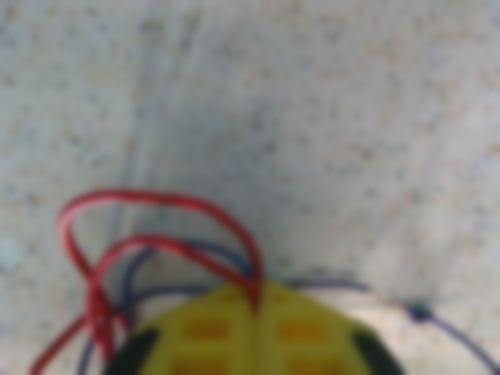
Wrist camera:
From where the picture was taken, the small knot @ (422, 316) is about 9.9cm away.
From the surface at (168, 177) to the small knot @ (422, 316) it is 9.3cm.
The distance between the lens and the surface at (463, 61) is 8.8cm.
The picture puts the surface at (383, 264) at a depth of 9.6cm.
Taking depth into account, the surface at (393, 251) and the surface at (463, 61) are 6.0cm apart.
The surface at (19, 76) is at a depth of 8.0cm.
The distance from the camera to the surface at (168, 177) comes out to 8.7cm.
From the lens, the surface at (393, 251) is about 9.6cm away.
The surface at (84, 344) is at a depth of 9.3cm.
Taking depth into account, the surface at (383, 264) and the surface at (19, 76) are 11.9cm apart.
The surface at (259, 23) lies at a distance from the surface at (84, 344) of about 10.9cm.
